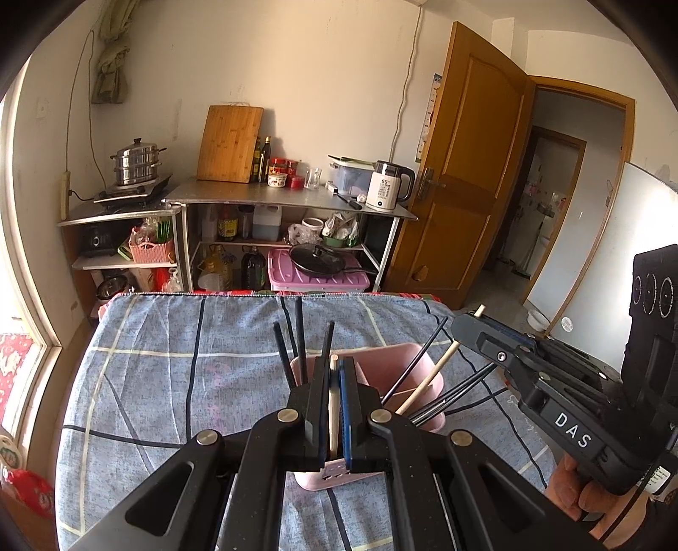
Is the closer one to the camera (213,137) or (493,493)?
(493,493)

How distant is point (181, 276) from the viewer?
3.603ft

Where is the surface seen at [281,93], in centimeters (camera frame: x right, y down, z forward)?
(-30.1, -111.5, 109.0)

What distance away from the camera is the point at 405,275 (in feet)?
5.296

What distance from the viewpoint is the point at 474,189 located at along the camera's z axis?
134.4cm

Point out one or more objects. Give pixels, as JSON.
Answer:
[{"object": "pale chopstick", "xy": [334, 407]}, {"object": "pink holder", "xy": [428, 373]}]

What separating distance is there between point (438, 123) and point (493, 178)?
22.14 inches

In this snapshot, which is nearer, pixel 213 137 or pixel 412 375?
pixel 412 375

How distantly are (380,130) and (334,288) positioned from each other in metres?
1.018

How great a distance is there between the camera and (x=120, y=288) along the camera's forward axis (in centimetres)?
107.2

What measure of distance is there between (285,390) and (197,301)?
256mm

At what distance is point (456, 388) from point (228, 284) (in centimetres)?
151.2

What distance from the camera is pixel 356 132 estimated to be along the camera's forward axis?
1.326m

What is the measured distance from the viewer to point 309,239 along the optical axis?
1.464 meters

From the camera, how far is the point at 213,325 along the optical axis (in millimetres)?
420

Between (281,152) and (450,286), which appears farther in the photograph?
(450,286)

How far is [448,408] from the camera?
368 mm

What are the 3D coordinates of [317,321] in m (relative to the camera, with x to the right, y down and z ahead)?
(-0.035, 0.046, 0.485)
